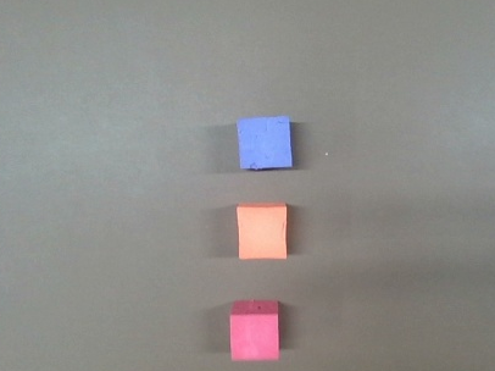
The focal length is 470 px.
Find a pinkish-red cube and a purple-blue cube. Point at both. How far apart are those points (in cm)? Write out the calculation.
Pinkish-red cube: at (254, 316), depth ≈ 58.6 cm
Purple-blue cube: at (265, 137), depth ≈ 55.7 cm
Offset in the image plane ≈ 21.7 cm
Depth offset = 58.6 - 55.7 = 2.9 cm
Total distance = √(offset in the image plane² + depth offset²) = √(21.7² + 2.9²) = 21.9 cm
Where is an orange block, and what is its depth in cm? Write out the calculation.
Pixel: (260, 221)
Edge pixels: (261, 204), (263, 258)
Apparent size = √((263 - 261)² + (258 - 204)²) = 54 px
Real size ≈ 6.5 cm
Distance from the camera = focal length × real size / apparent size = 470 × 6.5 / 54 = 56.6 cm
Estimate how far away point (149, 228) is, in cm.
62.1
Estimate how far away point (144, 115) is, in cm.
60.0
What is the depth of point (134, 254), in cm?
62.4
